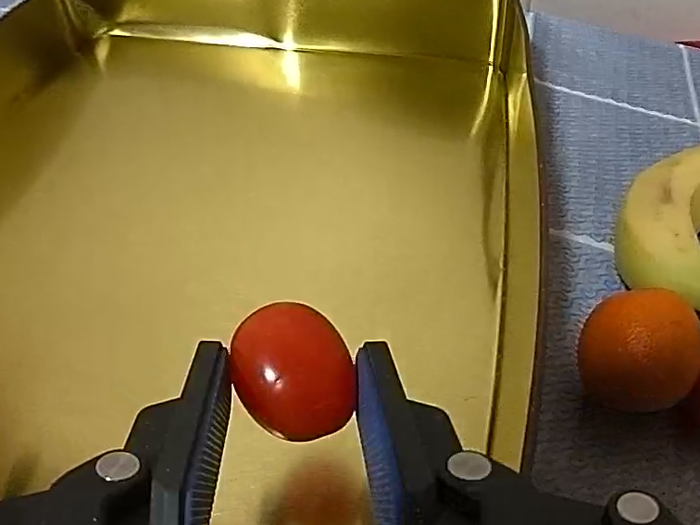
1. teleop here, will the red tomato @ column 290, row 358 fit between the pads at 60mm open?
yep
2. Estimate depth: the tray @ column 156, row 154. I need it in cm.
26
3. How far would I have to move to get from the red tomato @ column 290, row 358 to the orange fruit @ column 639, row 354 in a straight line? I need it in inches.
4
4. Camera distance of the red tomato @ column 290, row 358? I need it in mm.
114
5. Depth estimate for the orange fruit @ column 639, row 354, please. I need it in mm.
129
